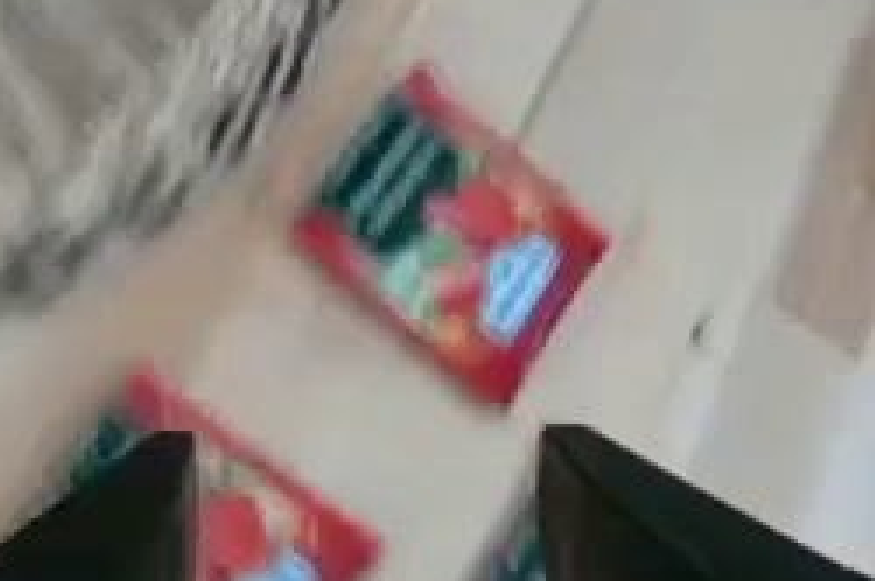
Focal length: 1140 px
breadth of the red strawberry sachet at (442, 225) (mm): 73
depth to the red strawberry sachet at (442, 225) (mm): 303
